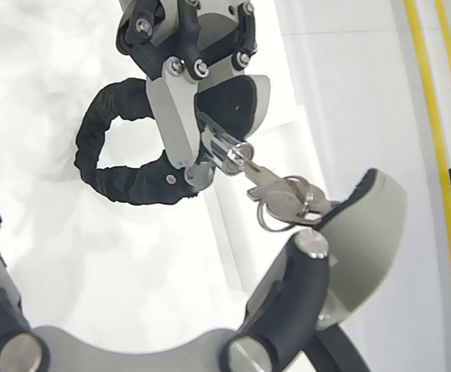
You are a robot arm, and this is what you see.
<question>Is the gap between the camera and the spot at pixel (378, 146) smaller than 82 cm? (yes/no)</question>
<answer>No</answer>
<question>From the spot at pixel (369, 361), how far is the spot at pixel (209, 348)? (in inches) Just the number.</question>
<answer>75.4</answer>
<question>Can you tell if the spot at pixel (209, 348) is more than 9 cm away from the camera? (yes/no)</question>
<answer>No</answer>
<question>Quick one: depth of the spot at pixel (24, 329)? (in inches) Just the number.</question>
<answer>2.4</answer>
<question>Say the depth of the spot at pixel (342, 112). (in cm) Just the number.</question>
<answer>151.9</answer>
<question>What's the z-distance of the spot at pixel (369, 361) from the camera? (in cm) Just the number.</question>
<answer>167.5</answer>
